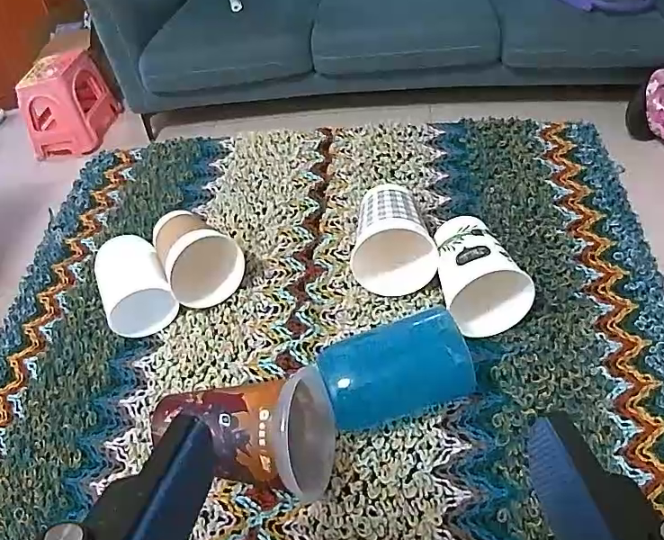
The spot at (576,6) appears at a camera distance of 140.3 cm.
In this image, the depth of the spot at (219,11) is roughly 173.8 cm.
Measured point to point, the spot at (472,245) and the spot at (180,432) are 34.6 cm apart.
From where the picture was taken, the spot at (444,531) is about 33.1 cm away.
